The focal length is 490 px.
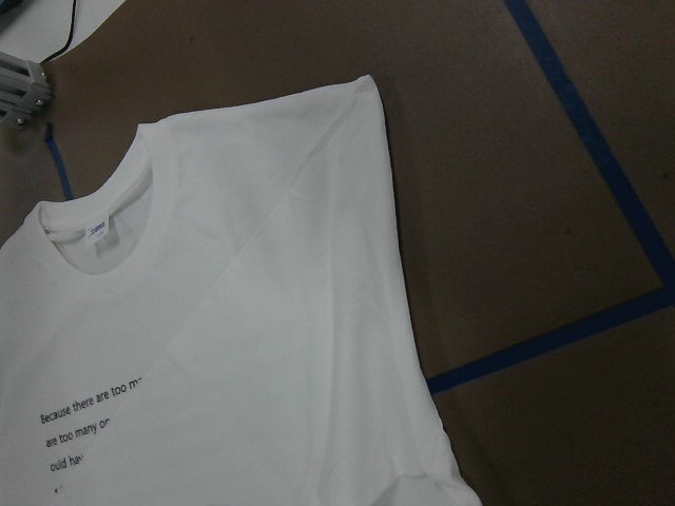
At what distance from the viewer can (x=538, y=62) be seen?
0.285m

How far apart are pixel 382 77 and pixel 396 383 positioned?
0.201 meters

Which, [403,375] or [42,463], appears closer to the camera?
[403,375]

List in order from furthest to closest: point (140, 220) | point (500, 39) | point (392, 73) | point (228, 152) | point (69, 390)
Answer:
point (69, 390)
point (140, 220)
point (228, 152)
point (392, 73)
point (500, 39)

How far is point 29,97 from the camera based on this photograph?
1.489ft

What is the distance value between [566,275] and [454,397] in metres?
0.099

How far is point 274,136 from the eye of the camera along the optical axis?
362 millimetres

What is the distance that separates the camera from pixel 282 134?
36.0 cm

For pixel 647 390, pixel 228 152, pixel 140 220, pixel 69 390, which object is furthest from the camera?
pixel 69 390

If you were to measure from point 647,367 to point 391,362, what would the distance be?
140 mm

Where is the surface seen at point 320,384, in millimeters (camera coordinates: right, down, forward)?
(-13, 91, 335)

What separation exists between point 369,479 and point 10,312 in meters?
0.407

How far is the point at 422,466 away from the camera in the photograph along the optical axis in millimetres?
301

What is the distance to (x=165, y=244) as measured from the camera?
1.335 ft

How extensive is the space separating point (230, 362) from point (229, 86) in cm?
21.4

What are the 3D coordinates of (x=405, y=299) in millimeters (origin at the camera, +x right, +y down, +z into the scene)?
(43, 31, 312)

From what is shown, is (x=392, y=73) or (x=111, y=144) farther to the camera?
(x=111, y=144)

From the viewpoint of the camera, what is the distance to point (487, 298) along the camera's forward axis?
29.4 centimetres

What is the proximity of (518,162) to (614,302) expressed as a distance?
0.094 metres

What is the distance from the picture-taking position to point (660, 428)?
254 millimetres

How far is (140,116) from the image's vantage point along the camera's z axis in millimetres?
424

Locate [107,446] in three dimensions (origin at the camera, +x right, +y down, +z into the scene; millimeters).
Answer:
(-204, 172, 428)

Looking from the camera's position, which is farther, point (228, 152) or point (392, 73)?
point (228, 152)
